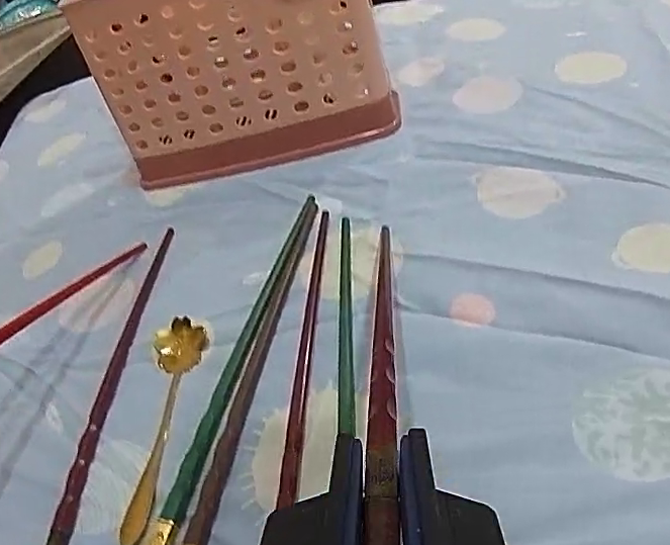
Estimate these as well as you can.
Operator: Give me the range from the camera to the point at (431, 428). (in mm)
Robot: 231 millimeters
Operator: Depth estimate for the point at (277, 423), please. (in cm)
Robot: 25.3 centimeters
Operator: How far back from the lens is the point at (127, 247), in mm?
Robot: 378 millimeters
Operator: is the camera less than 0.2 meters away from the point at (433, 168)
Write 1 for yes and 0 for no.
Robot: 0
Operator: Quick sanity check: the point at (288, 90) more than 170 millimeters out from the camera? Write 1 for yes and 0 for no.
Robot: 1
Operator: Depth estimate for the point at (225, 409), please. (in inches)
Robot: 10.4 inches
